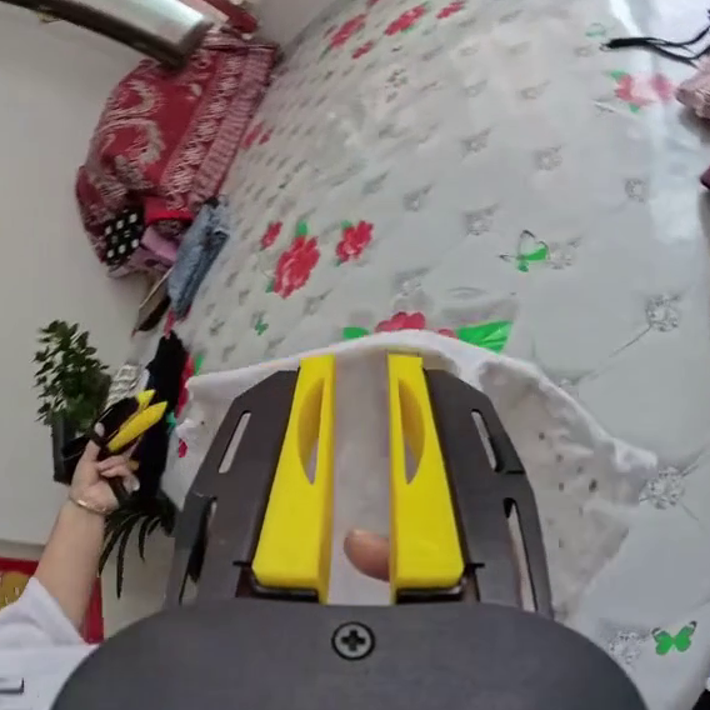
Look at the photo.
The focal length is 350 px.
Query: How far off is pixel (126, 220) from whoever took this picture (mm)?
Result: 1479mm
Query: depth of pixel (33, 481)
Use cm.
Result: 135.7cm
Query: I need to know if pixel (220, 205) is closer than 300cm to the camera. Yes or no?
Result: yes
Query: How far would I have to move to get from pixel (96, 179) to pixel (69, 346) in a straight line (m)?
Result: 0.882m
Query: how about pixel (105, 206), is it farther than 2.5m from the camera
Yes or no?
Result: no
